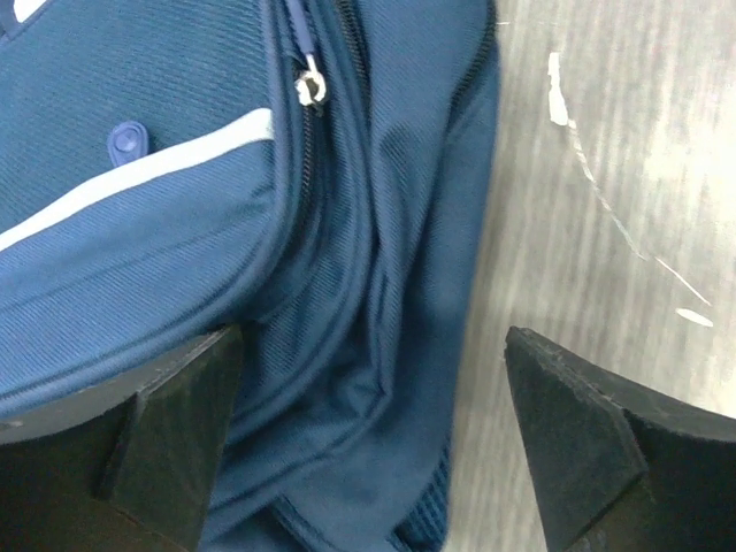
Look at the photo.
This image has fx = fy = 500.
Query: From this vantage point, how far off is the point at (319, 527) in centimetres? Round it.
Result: About 15 centimetres
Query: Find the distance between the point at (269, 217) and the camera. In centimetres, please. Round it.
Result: About 13 centimetres
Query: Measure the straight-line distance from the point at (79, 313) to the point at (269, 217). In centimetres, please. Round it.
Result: About 7 centimetres
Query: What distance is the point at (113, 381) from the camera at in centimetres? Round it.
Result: About 10 centimetres
